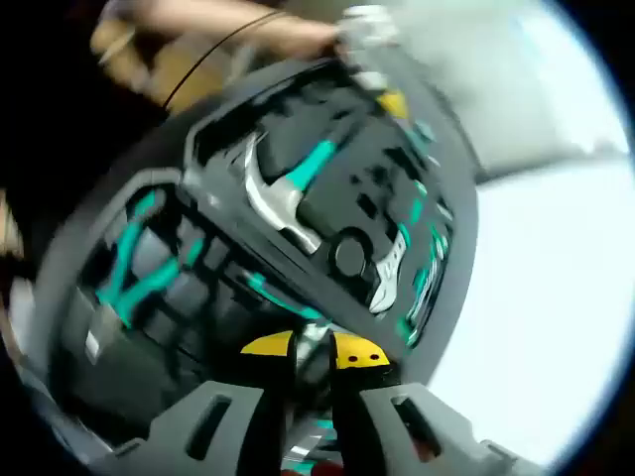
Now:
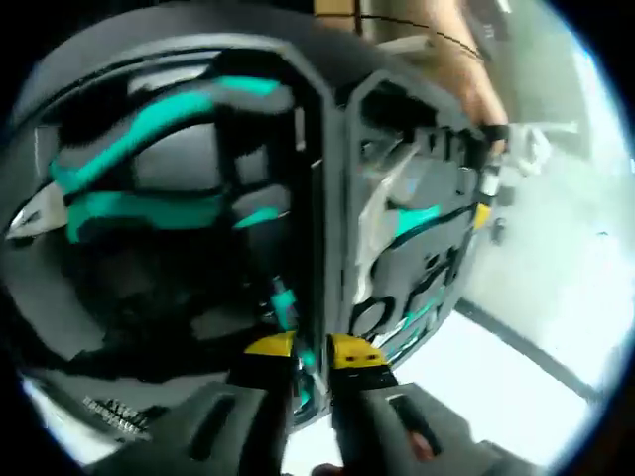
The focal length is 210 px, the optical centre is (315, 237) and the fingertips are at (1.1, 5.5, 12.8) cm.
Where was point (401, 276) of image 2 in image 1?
[338, 208]
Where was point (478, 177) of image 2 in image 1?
[354, 86]
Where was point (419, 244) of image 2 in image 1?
[331, 178]
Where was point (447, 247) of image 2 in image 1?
[380, 153]
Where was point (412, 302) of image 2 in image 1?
[391, 216]
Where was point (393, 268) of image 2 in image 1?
[319, 208]
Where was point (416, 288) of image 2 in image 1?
[383, 202]
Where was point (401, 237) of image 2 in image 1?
[308, 187]
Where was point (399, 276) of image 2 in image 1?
[335, 209]
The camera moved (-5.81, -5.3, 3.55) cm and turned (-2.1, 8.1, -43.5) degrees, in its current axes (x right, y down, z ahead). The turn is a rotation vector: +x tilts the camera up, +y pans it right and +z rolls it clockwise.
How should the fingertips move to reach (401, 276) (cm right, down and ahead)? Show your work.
In image 1: (338, 208)
Lens distortion: too large to triangulate
Depth ~ 16.0 cm
Right of the camera ~ 7.0 cm
Down from the camera ~ 3.2 cm
From the fingertips = (right, down, depth) - fingertips = (7.0, 3.2, 16.0) - (1.1, 5.5, 12.8) = (5.9, -2.3, 3.2) cm
Would the fingertips close on that exact spot? no
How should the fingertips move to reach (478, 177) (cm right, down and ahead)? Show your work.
In image 1: (354, 86)
Lens distortion: too large to triangulate
Depth ~ 21.6 cm
Right of the camera ~ 22.5 cm
Down from the camera ~ -8.3 cm
From the fingertips = (right, down, depth) - fingertips = (22.5, -8.3, 21.6) - (1.1, 5.5, 12.8) = (21.4, -13.8, 8.8) cm
Would the fingertips close on that exact spot? no
